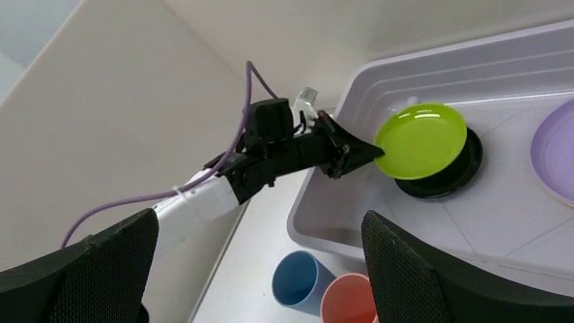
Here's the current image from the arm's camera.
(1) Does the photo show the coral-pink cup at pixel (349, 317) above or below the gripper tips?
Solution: below
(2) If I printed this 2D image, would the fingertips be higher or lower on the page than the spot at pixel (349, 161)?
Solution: lower
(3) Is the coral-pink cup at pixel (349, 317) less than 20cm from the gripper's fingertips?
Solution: no
